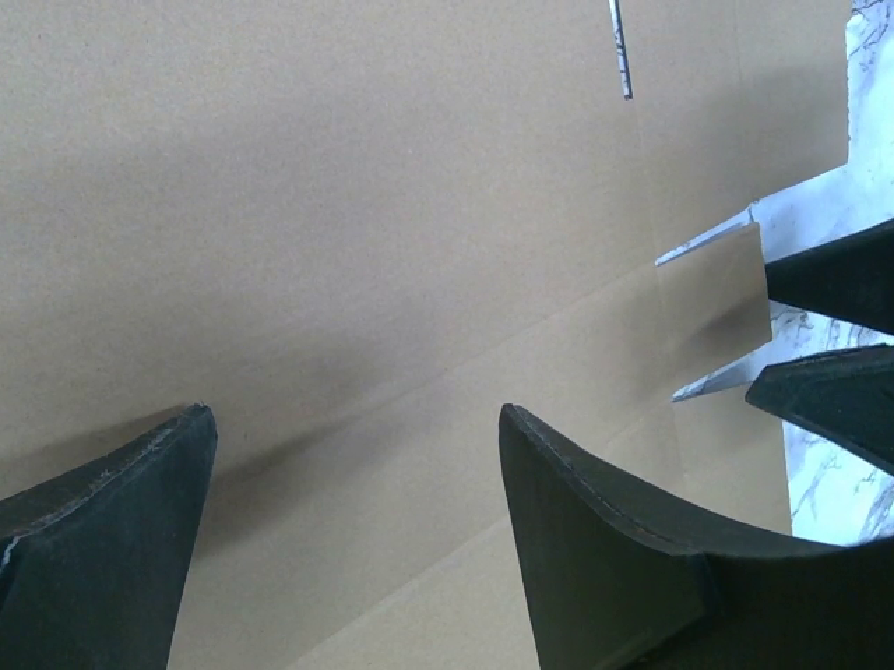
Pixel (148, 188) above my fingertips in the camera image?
yes

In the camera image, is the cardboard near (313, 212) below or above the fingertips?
above

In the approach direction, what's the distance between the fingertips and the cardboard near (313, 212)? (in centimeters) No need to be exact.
5 centimeters

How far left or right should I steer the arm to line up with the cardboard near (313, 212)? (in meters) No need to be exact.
0.01 meters to the left

